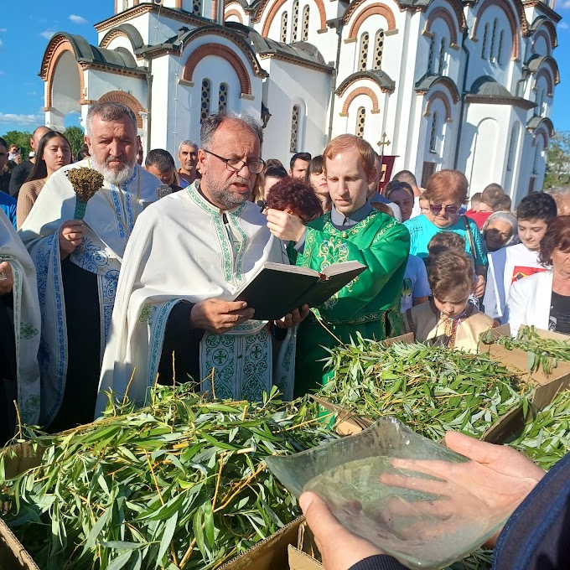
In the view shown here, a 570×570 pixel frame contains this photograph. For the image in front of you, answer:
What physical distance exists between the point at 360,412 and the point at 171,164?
465 cm

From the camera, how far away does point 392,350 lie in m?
2.62

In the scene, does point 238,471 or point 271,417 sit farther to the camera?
point 271,417

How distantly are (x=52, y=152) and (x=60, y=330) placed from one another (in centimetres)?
245

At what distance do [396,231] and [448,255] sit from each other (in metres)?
0.76

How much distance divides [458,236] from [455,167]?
81.3 ft

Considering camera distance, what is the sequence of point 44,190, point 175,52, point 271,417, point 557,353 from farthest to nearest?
point 175,52 > point 44,190 > point 557,353 > point 271,417

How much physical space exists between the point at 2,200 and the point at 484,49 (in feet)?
97.7

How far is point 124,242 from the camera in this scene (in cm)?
352

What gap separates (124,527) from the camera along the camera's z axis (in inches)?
50.9

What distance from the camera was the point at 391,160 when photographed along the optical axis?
9.84 m

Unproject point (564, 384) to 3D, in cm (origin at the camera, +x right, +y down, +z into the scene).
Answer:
(136, 48, 252)

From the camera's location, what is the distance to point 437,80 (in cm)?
2338

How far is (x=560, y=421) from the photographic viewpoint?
2.17 m

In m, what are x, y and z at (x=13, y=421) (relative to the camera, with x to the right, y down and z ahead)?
(-1.41, 0.71, 2.68)

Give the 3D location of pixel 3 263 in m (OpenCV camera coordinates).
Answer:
(-1.50, -0.11, 2.76)

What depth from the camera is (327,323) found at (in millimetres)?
3205

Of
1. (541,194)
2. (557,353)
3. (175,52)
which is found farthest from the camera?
(175,52)

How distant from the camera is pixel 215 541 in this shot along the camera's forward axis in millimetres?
1296

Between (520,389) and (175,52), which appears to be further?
(175,52)

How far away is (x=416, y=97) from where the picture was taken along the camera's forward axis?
76.7 ft

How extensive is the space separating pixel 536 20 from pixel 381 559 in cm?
3622
